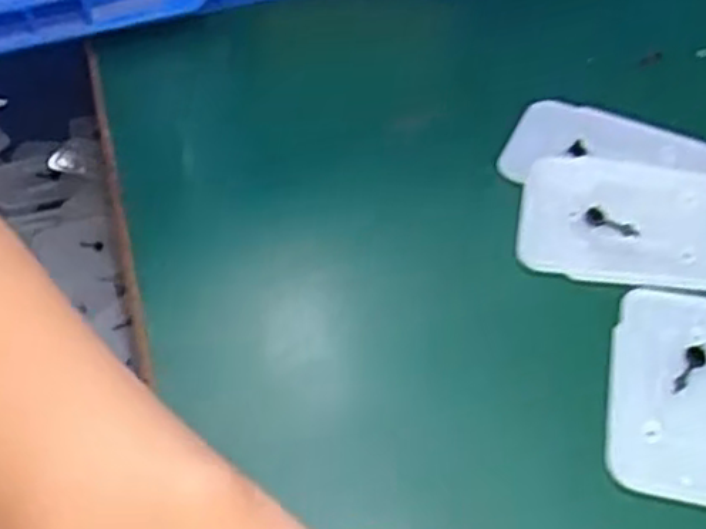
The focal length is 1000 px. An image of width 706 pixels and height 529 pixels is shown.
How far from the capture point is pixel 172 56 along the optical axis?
408mm

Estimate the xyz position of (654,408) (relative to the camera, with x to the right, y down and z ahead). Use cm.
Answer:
(8.3, 4.0, 27.5)

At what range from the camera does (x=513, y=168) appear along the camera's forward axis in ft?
1.116

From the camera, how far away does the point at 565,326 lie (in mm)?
298

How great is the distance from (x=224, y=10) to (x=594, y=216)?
0.182 meters

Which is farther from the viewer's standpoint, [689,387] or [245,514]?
[689,387]

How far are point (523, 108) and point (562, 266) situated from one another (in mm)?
77

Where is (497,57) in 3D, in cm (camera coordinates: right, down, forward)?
(6.1, -8.7, 41.9)

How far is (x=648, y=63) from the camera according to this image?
1.266 feet

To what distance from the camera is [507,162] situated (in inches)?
13.49

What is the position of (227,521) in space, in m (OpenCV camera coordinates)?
(-0.026, 0.054, 0.208)

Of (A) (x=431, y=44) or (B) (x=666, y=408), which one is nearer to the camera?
(B) (x=666, y=408)

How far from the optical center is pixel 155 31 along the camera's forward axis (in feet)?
1.318

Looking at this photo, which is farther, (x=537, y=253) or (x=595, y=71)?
(x=595, y=71)

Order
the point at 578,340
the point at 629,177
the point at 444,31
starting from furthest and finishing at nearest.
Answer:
the point at 444,31
the point at 629,177
the point at 578,340

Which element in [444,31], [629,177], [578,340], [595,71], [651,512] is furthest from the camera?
[444,31]

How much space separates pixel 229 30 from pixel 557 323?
19.7 cm

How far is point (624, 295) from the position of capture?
305 mm

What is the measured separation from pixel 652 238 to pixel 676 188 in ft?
0.072

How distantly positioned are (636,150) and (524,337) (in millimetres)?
83

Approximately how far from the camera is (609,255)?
31.1 centimetres

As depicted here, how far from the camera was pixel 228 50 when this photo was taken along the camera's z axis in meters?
0.416

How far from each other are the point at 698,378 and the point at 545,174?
0.286ft
